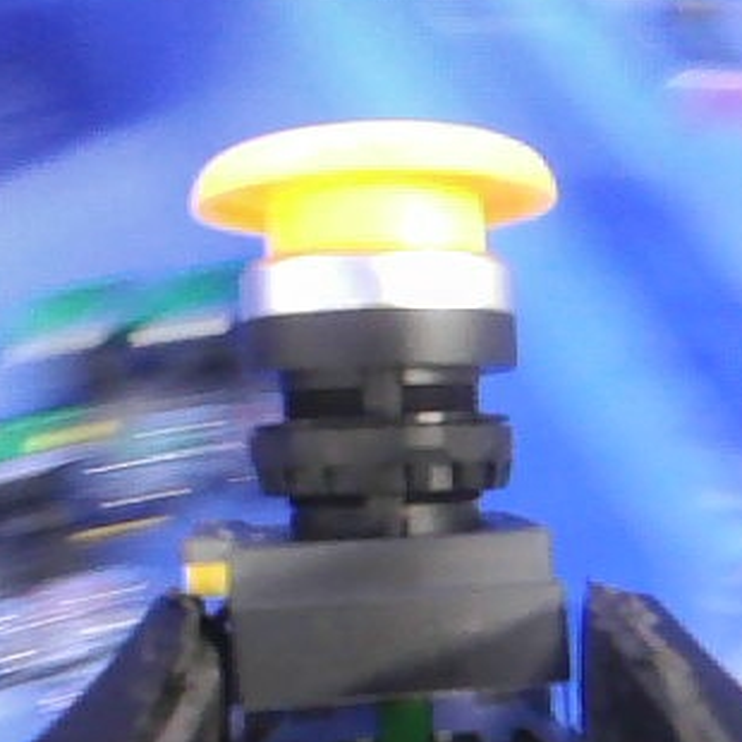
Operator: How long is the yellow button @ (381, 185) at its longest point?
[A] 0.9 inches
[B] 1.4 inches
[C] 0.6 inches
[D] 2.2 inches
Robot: B
